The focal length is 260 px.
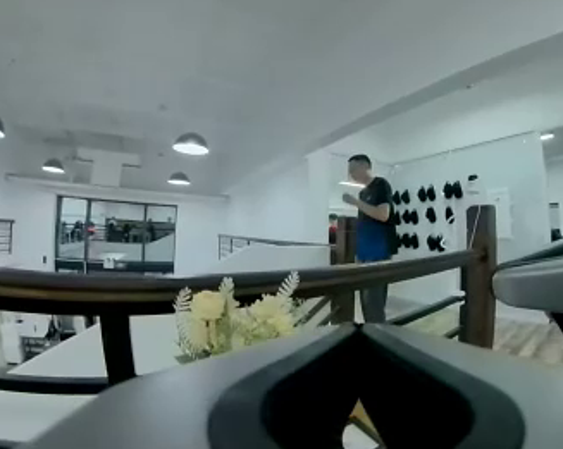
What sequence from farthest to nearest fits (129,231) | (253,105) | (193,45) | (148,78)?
(129,231)
(253,105)
(148,78)
(193,45)

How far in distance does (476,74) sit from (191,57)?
3315mm

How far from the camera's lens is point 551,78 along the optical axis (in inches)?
65.58

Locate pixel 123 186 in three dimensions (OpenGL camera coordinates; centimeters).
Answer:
(-349.6, 76.3, -553.9)

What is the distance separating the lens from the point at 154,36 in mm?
2682

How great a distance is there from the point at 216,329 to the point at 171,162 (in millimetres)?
6156

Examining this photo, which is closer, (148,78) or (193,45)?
(193,45)

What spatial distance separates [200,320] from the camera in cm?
27.6

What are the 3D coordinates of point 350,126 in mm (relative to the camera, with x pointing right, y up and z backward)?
(626, 939, -2293)

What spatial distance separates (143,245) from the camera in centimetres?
597.5

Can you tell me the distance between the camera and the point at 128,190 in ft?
18.862

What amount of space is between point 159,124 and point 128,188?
188.3 cm

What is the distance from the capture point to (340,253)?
2521mm

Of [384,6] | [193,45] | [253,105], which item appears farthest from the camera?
[253,105]

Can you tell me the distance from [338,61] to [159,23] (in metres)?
2.103

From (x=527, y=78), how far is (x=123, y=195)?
7615 mm

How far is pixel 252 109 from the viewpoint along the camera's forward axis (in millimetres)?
4202

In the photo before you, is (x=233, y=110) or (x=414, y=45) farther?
(x=233, y=110)

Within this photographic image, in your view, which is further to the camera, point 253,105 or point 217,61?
point 253,105

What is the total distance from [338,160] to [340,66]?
5.427 feet

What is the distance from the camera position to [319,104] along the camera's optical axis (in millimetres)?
2617

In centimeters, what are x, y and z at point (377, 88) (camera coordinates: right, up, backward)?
(75.2, 113.2, -185.9)

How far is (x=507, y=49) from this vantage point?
89.1cm
